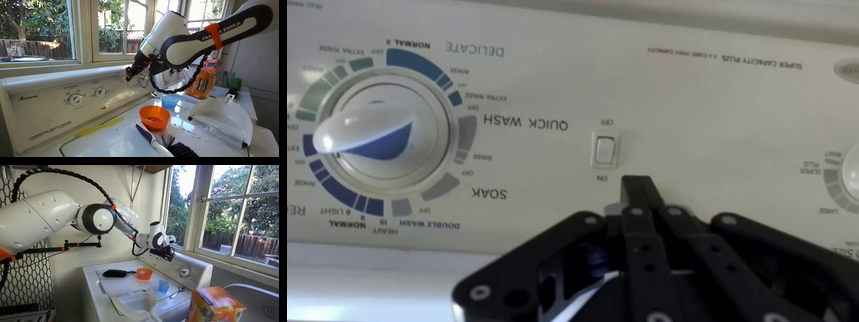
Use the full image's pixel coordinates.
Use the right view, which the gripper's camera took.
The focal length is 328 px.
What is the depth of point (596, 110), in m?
0.189
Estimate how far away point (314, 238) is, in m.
0.180
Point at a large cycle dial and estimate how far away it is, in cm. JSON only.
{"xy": [382, 131], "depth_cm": 15.1}
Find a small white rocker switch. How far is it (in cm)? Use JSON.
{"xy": [604, 149], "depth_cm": 18.7}
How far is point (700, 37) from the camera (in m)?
0.200
